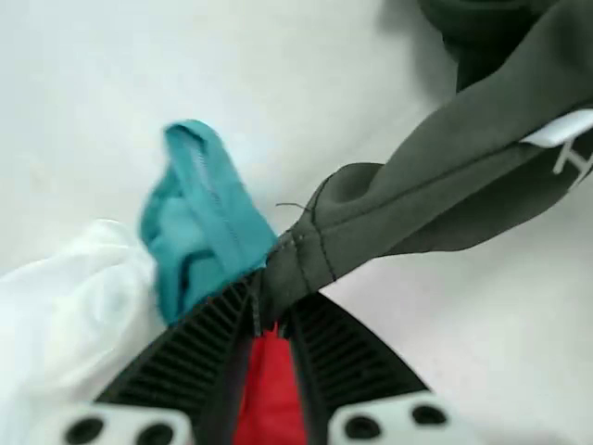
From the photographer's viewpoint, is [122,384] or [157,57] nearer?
[122,384]

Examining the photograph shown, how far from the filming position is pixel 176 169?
0.248 metres

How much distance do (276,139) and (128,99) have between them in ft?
0.353

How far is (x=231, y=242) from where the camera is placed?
245 millimetres

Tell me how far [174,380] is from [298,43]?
0.707 ft

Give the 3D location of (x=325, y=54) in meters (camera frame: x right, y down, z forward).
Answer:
(0.017, -0.099, 0.245)

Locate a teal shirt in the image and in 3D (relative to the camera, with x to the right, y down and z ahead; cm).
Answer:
(199, 212), at (-5.6, -0.6, 24.4)

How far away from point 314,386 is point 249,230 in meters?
0.166

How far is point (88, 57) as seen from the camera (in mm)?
286

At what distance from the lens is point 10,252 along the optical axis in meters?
0.326

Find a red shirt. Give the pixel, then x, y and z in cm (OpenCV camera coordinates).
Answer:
(263,389), at (-1.9, 9.4, 23.7)

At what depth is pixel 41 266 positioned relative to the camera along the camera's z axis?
0.296m

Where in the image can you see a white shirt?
(64, 311)

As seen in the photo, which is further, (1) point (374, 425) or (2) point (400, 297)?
(2) point (400, 297)

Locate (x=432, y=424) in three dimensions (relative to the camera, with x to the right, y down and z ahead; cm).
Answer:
(2.5, 3.6, 7.6)

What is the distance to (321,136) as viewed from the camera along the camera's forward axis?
0.253 metres

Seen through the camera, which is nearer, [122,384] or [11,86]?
[122,384]

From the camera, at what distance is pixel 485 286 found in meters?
0.241

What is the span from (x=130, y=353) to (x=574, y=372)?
9.64 inches

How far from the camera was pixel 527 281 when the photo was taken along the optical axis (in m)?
0.235
